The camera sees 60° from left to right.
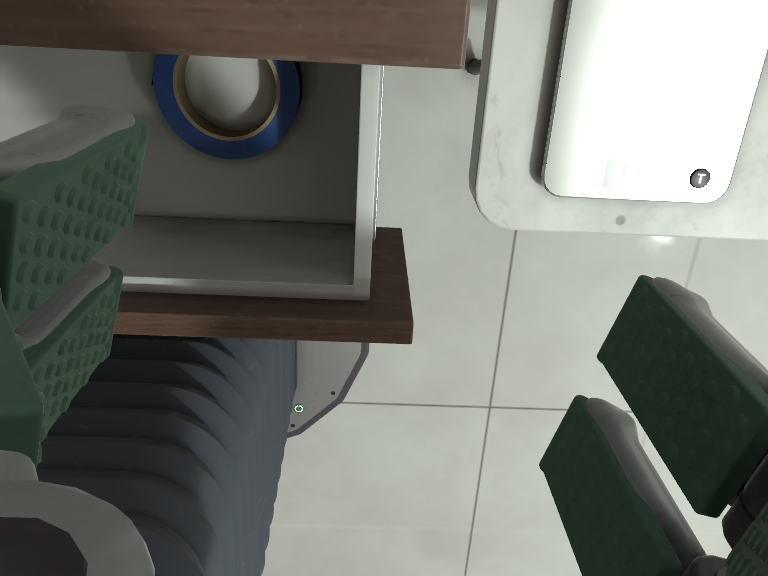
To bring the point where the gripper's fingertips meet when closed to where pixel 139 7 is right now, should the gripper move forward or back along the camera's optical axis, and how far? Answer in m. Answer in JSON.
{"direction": "forward", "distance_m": 0.213}

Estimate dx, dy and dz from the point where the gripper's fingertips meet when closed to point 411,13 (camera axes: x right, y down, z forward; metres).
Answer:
(0.017, -0.152, 0.217)

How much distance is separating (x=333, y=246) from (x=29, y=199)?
461 millimetres

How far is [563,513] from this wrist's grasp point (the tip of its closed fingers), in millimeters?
55

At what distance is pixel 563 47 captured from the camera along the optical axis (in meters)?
0.538

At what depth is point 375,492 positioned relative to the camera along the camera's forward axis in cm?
172.2

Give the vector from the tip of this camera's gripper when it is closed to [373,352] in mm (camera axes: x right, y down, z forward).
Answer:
(-21, 142, 1410)

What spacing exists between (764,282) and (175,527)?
4.609 ft

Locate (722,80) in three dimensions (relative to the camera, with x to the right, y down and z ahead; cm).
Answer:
(28.1, -17.2, 55.1)

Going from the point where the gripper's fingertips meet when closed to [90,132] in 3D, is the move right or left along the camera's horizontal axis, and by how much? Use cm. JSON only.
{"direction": "left", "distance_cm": 4.2}

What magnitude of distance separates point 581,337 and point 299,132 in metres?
1.140

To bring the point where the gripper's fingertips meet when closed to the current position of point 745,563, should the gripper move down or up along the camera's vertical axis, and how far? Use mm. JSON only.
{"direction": "down", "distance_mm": 25}

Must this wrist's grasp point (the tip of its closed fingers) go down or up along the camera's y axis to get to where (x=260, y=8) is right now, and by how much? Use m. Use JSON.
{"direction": "up", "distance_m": 0.153}

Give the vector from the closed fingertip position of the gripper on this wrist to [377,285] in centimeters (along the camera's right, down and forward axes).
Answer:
(-0.2, -1.0, 37.7)

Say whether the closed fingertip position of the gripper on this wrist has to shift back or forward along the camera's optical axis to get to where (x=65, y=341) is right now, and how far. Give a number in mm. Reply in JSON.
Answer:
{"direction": "back", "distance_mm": 22}

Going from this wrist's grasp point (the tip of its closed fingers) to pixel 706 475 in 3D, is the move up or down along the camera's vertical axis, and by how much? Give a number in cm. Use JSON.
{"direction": "down", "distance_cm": 2.0}

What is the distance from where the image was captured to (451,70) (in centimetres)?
127.1

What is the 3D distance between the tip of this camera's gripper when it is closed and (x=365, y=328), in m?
0.328

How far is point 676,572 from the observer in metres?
0.104

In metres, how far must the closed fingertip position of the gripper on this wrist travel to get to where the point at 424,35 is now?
0.265
